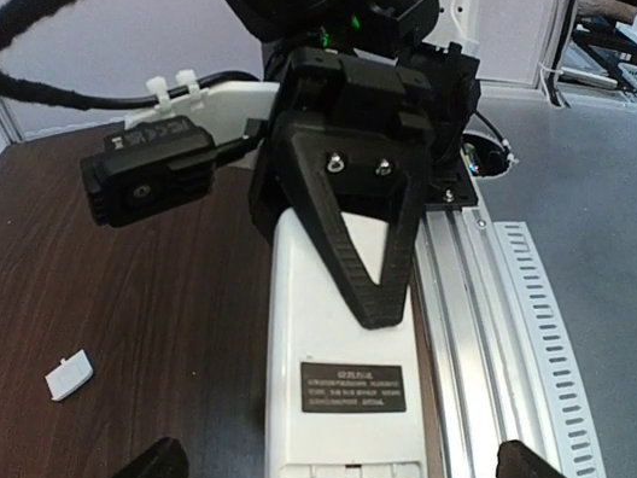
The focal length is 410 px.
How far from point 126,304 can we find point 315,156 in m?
0.301

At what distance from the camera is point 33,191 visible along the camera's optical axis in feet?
1.673

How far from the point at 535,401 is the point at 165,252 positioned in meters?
0.376

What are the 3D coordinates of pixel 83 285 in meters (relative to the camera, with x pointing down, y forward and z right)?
(0.047, 0.385, -0.252)

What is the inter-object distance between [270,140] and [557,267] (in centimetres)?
33.1

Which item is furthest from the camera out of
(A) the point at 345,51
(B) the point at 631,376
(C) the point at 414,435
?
(B) the point at 631,376

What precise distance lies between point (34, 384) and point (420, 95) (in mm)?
402

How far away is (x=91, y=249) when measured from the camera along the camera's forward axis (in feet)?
1.376

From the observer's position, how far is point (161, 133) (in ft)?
0.481

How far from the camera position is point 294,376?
0.407 feet

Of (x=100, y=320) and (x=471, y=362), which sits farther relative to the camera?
(x=100, y=320)

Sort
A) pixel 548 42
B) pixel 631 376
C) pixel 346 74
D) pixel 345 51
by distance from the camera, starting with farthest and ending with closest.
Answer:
pixel 548 42 > pixel 631 376 > pixel 345 51 > pixel 346 74

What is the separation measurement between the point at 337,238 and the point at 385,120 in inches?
2.19

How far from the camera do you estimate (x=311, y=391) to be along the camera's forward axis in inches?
4.82

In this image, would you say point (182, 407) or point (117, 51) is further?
point (117, 51)

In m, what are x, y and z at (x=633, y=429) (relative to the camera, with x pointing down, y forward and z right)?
(0.157, 0.242, 0.263)

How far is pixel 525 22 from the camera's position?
1.733 ft

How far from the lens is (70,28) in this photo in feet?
1.735

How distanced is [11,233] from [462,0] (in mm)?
610

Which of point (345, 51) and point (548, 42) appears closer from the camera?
point (345, 51)

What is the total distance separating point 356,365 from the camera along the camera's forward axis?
0.131 m

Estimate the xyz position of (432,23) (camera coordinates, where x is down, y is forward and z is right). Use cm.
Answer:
(-14.8, 24.4, 7.6)

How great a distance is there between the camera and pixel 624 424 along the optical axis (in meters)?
0.247
